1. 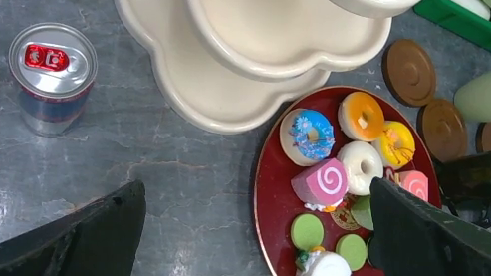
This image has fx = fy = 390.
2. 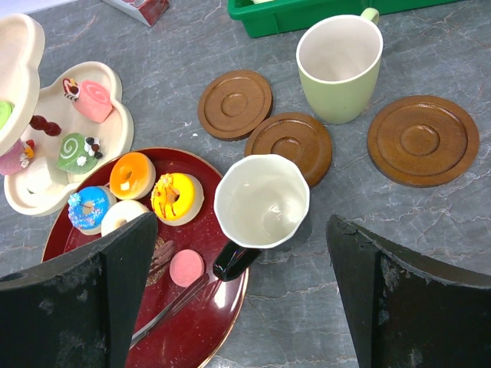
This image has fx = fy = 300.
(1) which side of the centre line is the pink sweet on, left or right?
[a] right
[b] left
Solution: b
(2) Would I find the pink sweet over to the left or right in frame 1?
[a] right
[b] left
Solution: a
